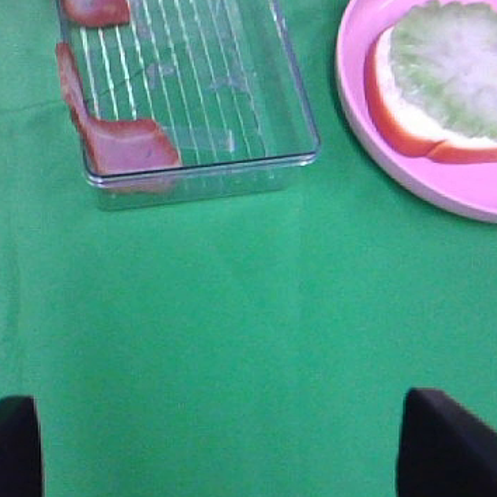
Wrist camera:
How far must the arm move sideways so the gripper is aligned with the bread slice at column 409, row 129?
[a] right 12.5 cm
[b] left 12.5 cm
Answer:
a
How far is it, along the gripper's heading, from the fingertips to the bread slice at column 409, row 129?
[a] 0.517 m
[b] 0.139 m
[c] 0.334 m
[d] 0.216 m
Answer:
c
